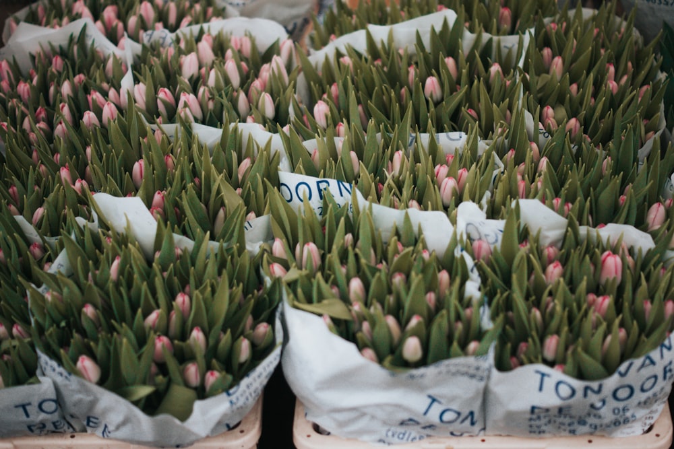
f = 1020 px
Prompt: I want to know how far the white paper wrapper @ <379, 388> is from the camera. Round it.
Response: 106 centimeters.

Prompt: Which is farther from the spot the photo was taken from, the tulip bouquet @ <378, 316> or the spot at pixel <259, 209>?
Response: The spot at pixel <259, 209>.

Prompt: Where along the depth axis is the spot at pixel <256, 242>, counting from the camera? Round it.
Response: 122 centimeters.

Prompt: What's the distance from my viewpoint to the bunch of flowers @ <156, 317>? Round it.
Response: 109 centimeters.

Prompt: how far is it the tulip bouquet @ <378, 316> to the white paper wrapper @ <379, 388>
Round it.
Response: 7 centimeters.

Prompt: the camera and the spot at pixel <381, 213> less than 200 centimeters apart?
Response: Yes.

